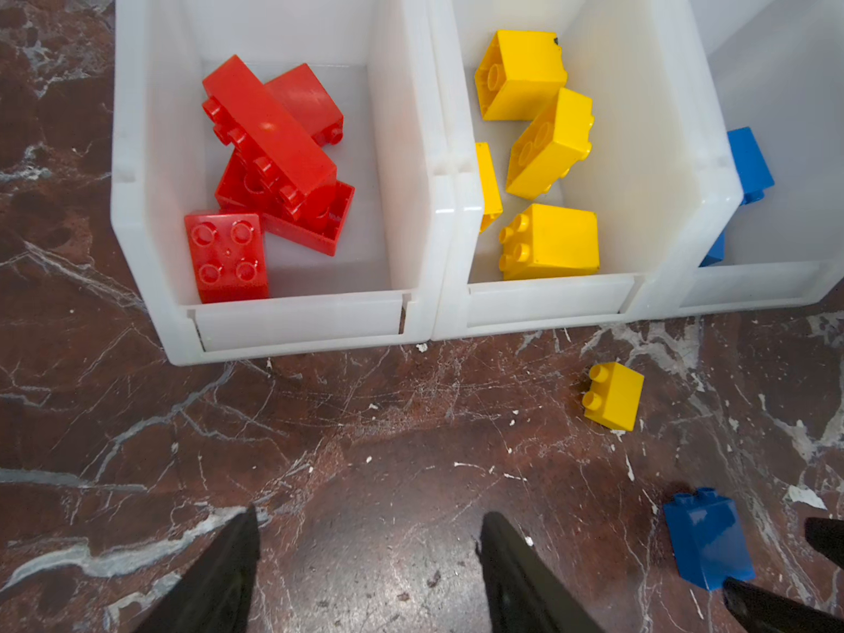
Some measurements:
In a NumPy image array indexed as img[row, col] with row 0 at the top, is the row index of the blue lego at pixel [709, 545] smaller than that of the yellow lego at pixel [521, 75]?
no
Someone meant to say 'the left one' of the yellow lego at pixel [521, 75] and the blue lego at pixel [709, 545], as the camera sees them, but said 'the right one' by mistake. Which did they intend, the blue lego at pixel [709, 545] or the yellow lego at pixel [521, 75]?
the yellow lego
Would turning the camera left swing it toward or away from the blue lego at pixel [709, 545]?
away from
